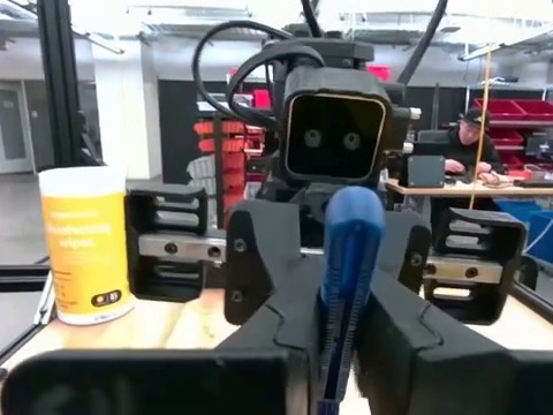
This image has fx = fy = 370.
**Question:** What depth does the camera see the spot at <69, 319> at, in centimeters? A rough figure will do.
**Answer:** 54 centimeters

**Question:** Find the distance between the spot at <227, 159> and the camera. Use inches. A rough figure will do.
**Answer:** 107 inches

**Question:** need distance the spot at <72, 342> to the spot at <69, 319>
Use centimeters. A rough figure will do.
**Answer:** 5 centimeters

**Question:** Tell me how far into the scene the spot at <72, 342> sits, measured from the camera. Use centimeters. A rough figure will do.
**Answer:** 50 centimeters

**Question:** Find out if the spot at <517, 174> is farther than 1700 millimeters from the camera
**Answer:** yes

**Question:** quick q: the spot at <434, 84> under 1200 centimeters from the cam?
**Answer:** yes

